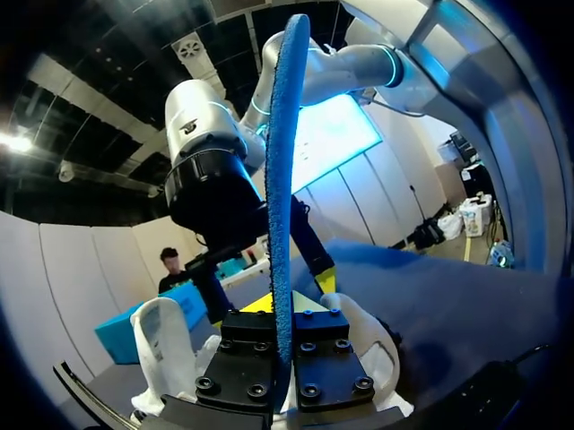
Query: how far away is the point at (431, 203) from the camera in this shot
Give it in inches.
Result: 84.1 inches
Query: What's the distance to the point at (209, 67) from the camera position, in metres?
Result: 2.570 metres
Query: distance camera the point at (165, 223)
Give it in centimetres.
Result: 254.1 centimetres
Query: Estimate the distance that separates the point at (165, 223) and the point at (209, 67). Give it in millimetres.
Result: 3037 millimetres
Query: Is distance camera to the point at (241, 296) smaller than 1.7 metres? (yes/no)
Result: yes
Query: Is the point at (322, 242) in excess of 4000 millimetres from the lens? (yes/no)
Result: no
